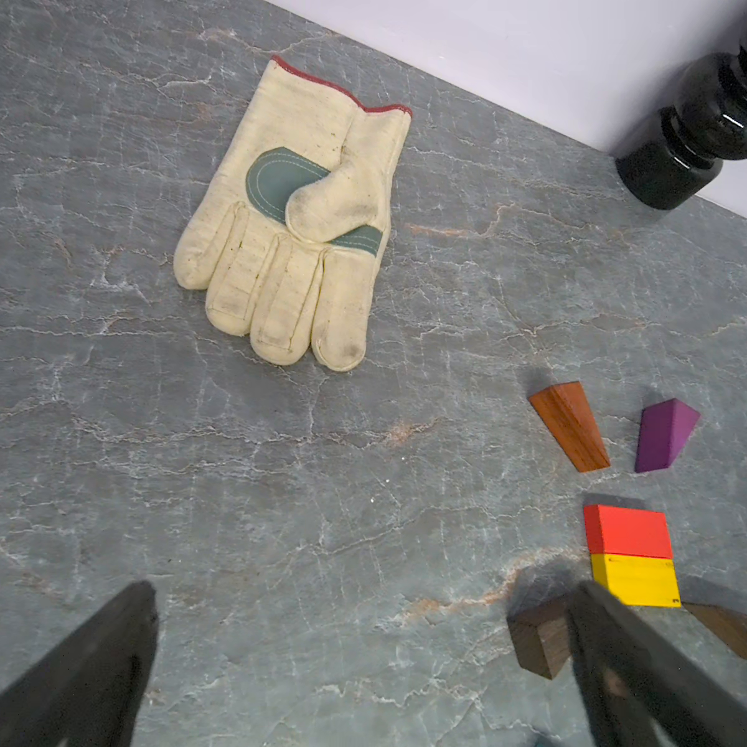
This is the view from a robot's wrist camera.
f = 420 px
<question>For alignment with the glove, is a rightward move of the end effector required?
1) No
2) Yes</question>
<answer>1</answer>
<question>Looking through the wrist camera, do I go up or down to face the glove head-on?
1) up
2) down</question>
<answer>1</answer>
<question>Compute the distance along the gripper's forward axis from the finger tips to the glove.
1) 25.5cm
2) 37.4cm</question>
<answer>1</answer>
